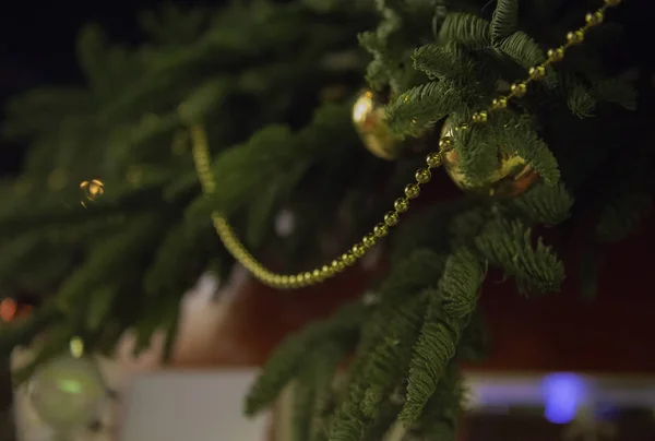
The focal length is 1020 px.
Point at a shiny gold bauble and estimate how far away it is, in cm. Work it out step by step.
Position in the image: (498, 179)
Opposite edges: (443, 155), (532, 185)
Span in pixels = sqrt((532 - 443)**2 + (185 - 155)**2) = 94 px
Actual span ~ 6.0 cm
Depth = focal length * actual span / span in pixels = 1020 * 6.0 / 94 = 65.1 cm
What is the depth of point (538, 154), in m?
0.587
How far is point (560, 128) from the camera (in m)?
0.698
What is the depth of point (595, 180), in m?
0.746
